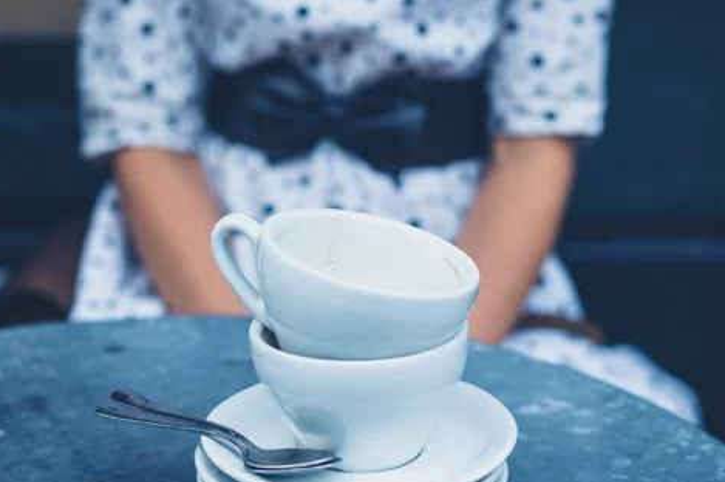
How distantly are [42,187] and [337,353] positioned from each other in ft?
4.39

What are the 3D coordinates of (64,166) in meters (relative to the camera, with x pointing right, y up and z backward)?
(-0.54, 0.14, -1.73)

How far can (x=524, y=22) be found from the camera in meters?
1.28

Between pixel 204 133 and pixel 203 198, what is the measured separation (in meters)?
0.18

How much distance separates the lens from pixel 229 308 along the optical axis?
1084 millimetres

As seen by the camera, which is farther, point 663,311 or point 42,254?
point 663,311

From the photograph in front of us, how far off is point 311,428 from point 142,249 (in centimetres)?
68

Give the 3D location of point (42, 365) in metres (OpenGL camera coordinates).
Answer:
(-0.27, -0.10, -0.80)

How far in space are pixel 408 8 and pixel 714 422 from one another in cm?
105

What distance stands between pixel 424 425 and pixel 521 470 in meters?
0.10

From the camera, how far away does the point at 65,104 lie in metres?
1.72

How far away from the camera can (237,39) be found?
125cm

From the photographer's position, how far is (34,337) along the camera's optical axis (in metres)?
0.85

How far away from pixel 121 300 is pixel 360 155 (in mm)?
367

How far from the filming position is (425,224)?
1.30 m

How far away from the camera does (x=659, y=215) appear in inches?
68.8

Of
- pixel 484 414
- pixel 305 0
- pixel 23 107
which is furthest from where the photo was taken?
pixel 23 107

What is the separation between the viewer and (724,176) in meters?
1.72

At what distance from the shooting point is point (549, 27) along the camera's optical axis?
4.20ft

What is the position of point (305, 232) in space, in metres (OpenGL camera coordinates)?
(-0.04, 0.01, -0.61)

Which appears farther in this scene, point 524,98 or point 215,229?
point 524,98

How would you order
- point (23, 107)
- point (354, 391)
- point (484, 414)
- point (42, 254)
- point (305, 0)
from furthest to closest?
point (23, 107) > point (42, 254) > point (305, 0) > point (484, 414) > point (354, 391)

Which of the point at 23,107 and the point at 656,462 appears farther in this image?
the point at 23,107
